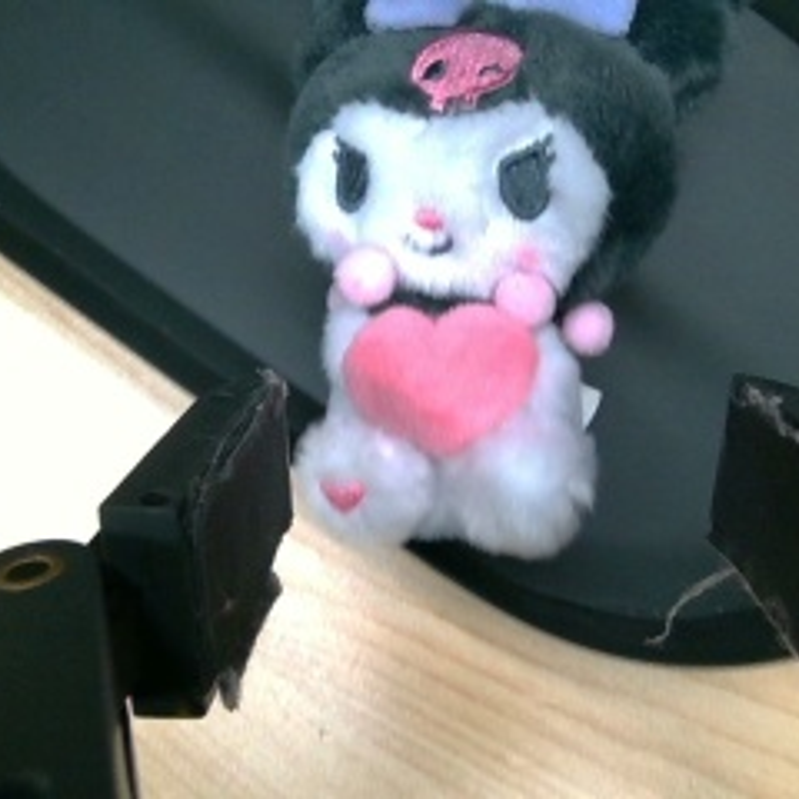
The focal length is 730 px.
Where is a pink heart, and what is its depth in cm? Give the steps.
Pixel: (437, 374)
Edges: (362, 330), (517, 407)
Size in pixels = √((517 − 362)² + (407 − 330)²) = 173 px
Real size ≈ 3.0 cm
Depth = focal length × real size ÷ size in pixels = 730 × 3.0 ÷ 173 = 12.7 cm
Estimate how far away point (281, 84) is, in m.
0.171
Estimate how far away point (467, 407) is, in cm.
12.4
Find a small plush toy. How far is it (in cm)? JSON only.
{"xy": [487, 111], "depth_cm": 12.3}
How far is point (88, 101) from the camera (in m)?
0.172
